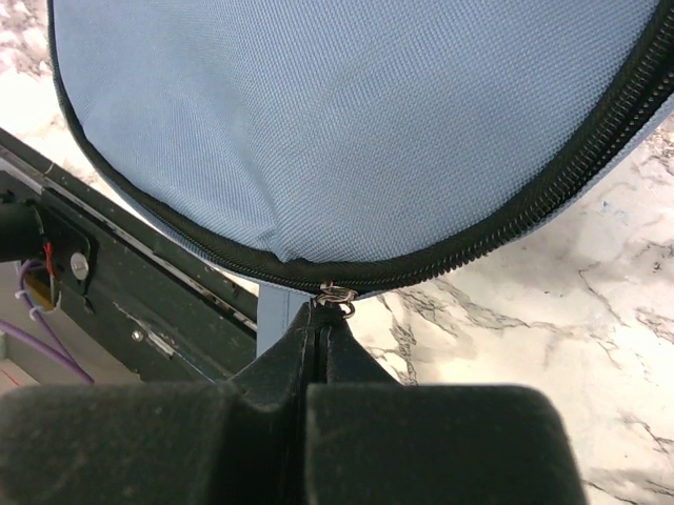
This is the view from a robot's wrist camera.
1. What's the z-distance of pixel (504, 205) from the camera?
The camera is 4.2 inches from pixel (504, 205).
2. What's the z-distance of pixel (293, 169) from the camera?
The camera is 5.1 inches from pixel (293, 169).
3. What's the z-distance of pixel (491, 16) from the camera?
The camera is 4.2 inches from pixel (491, 16).
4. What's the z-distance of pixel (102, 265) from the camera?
The camera is 16.5 inches from pixel (102, 265).
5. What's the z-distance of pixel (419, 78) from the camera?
The camera is 4.3 inches from pixel (419, 78).
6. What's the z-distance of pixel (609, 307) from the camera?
The camera is 8.2 inches from pixel (609, 307).
